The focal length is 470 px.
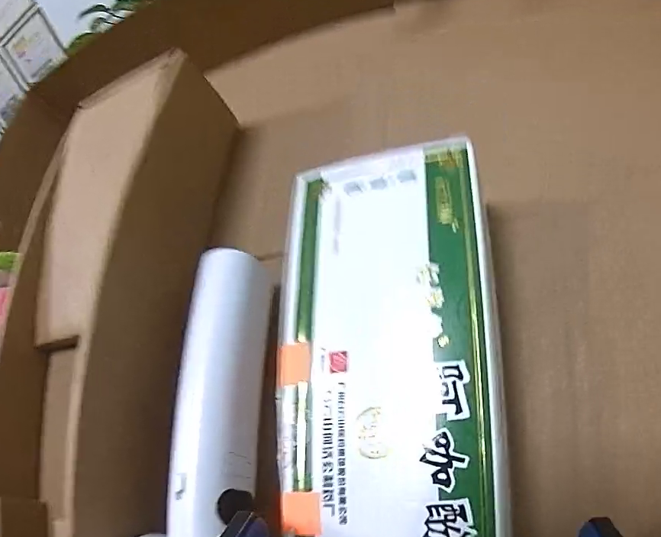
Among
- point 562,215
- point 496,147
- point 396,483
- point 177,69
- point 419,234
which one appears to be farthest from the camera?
point 177,69

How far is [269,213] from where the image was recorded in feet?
0.694

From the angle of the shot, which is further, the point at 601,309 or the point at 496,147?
the point at 496,147

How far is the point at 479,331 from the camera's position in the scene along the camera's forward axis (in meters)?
0.110

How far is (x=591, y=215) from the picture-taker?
0.151 meters

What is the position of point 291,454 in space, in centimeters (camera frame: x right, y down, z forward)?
(-1.1, 4.8, 11.7)

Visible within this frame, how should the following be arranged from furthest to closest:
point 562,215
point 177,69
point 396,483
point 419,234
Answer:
point 177,69
point 562,215
point 419,234
point 396,483

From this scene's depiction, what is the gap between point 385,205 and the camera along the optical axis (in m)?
0.139

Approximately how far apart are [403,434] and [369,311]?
0.035 metres

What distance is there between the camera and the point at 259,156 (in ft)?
0.773

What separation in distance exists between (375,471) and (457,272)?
5.5 centimetres

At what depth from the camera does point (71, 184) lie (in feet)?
0.695

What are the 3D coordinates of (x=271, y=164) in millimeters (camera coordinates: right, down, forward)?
(-30, -52, 229)

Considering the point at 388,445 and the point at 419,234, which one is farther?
the point at 419,234

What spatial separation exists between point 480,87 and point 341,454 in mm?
173

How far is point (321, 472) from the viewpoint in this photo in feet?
0.363

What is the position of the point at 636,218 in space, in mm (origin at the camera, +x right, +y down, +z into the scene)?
(107, -24, 143)

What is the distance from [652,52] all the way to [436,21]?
0.116 m

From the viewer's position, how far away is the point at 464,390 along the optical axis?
0.343ft

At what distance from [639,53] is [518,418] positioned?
0.616ft

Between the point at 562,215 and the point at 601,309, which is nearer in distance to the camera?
the point at 601,309

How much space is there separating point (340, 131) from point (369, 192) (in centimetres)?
8.8

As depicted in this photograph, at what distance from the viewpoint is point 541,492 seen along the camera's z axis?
11.6cm
